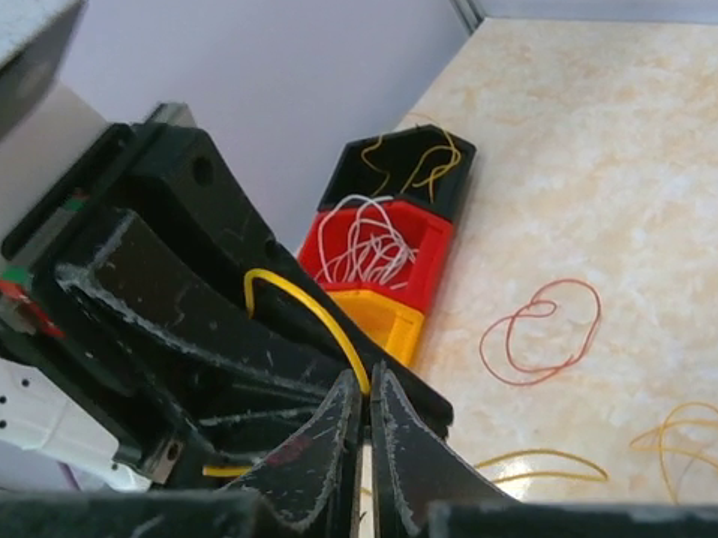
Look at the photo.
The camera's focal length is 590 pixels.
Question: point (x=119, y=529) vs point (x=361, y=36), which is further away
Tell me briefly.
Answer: Looks like point (x=361, y=36).

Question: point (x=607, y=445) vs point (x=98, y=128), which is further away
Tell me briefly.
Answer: Looks like point (x=607, y=445).

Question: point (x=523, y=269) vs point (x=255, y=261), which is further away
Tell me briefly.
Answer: Looks like point (x=523, y=269).

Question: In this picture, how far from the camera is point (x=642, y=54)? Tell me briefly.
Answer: 71.0 cm or so.

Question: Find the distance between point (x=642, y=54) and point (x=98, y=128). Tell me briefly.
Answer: Somewhere around 72.3 cm.

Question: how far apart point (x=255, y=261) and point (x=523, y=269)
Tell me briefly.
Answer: Estimated: 50.8 cm.

